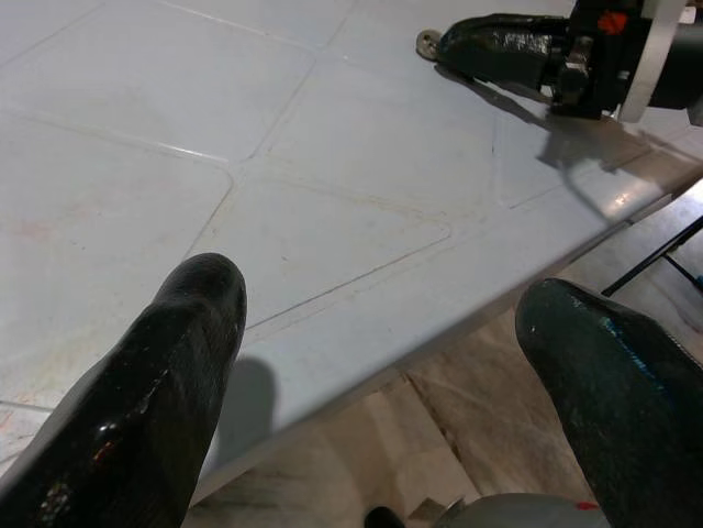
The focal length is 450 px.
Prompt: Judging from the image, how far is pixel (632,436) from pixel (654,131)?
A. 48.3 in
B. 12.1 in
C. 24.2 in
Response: B

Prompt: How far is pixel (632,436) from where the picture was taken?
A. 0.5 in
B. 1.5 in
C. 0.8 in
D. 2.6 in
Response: D

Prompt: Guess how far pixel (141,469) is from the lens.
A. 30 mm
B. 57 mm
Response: B

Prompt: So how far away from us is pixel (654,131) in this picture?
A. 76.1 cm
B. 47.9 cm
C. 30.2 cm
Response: C

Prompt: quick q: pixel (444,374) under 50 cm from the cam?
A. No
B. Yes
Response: A

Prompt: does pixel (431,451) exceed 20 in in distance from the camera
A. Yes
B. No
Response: A

